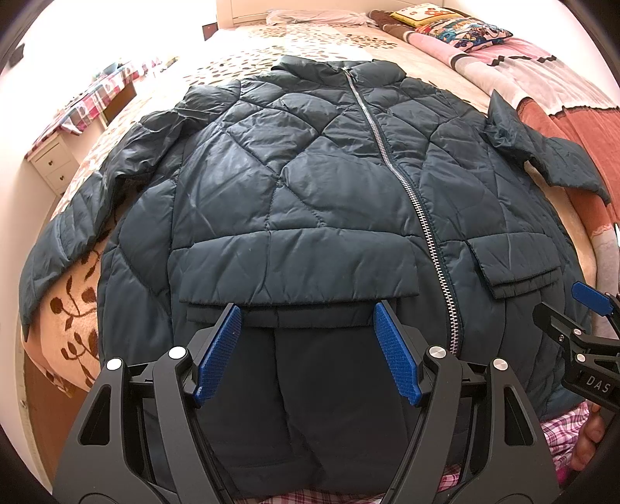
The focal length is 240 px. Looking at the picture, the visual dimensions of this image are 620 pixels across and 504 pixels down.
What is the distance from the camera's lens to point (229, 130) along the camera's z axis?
221mm

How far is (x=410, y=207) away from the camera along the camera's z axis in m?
0.166

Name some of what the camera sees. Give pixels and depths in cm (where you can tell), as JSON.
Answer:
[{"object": "dark teal quilted jacket", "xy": [310, 182], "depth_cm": 16.6}, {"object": "zipper", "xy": [422, 216], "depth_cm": 17.1}, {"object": "floral beige blanket", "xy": [73, 294]}, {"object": "white bedside cabinet", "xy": [50, 163]}, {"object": "flap pocket", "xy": [294, 267], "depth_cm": 12.7}]

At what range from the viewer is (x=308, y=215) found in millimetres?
149

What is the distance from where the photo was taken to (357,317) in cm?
11.7

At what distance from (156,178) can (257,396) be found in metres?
0.216

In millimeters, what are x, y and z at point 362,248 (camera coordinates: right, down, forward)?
(31, 0, 130)

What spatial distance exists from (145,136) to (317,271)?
0.249m

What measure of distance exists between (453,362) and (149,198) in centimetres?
23.5

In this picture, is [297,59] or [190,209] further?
[297,59]

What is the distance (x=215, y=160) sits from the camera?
0.626ft

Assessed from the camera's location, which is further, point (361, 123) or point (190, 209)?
point (361, 123)

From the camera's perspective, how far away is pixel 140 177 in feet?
0.618

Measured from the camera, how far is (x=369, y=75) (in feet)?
1.055

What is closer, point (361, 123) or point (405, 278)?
point (405, 278)

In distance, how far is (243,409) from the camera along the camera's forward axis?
0.383 ft

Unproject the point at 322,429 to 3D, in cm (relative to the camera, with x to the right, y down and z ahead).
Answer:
(1.0, 10.9, 11.1)

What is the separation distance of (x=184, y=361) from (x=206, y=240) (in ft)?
0.315
